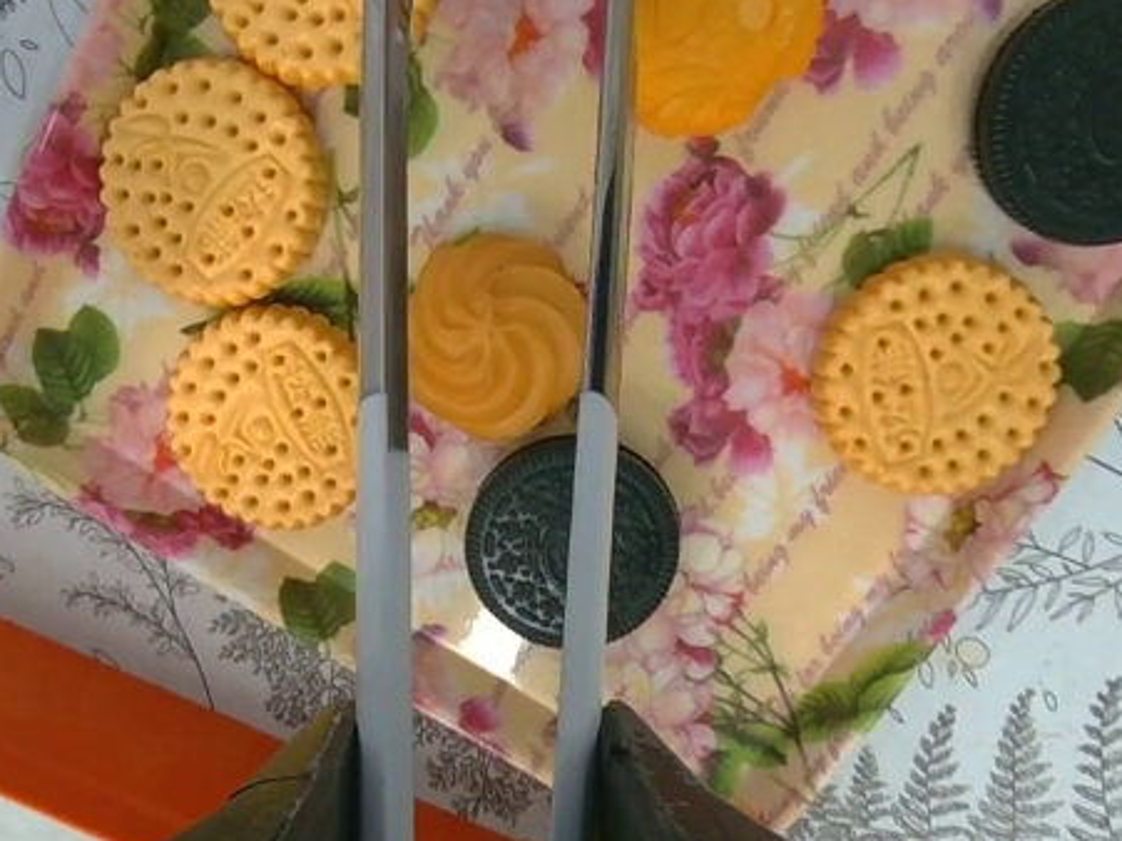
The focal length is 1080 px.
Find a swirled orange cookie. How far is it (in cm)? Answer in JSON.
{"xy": [496, 337], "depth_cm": 21.6}
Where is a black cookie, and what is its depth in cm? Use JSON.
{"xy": [518, 543], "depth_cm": 23.1}
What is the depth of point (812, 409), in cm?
22.8
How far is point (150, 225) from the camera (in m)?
0.220
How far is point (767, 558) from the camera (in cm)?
24.0
